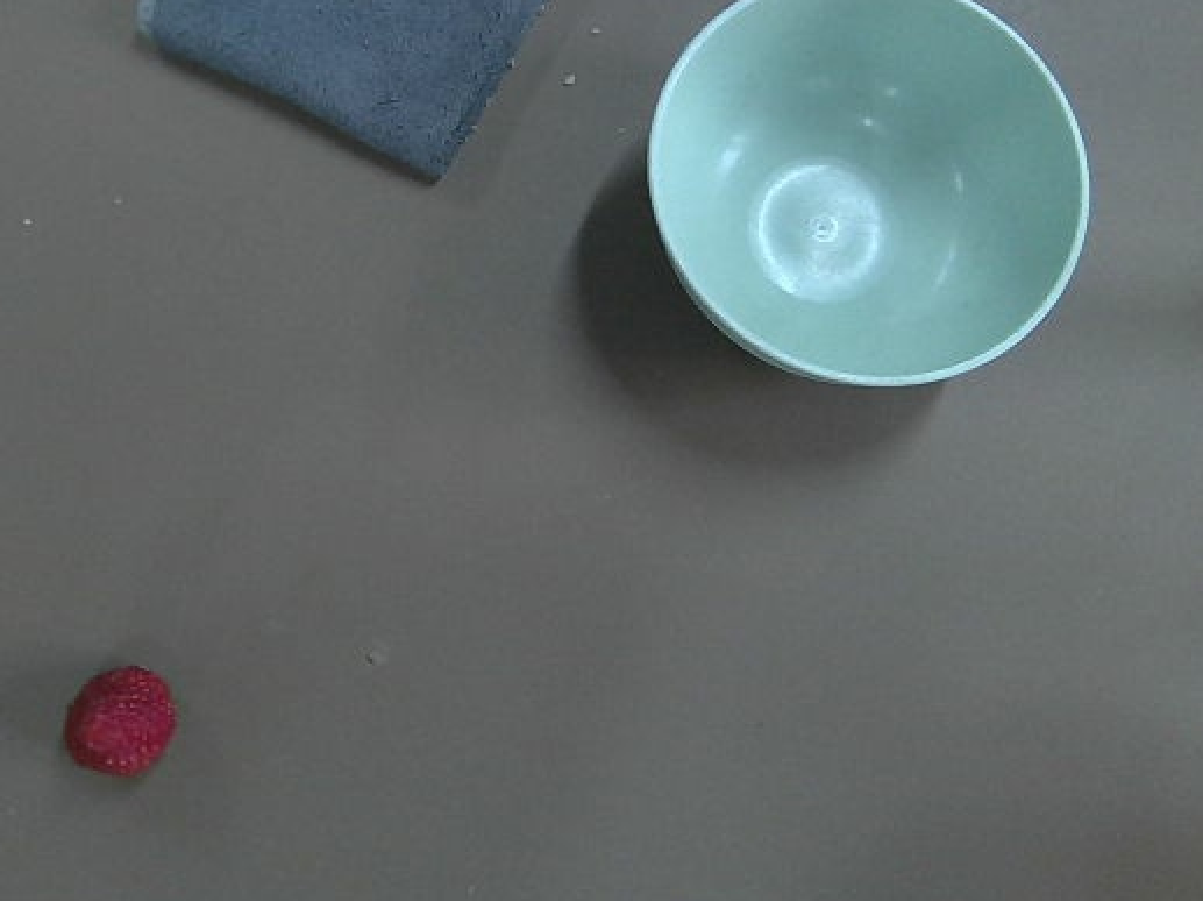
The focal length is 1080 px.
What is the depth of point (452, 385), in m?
0.369
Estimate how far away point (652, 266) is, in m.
0.379
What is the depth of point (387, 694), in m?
0.346
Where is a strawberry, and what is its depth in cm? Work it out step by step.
Pixel: (124, 720)
Edge pixels: (70, 703), (174, 737)
Size in the image = √((174 - 70)² + (737 - 703)²) = 109 px
Actual size ≈ 3.2 cm
Distance from the camera = focal length · actual size / size in the image = 1080 · 3.2 / 109 = 31.7 cm
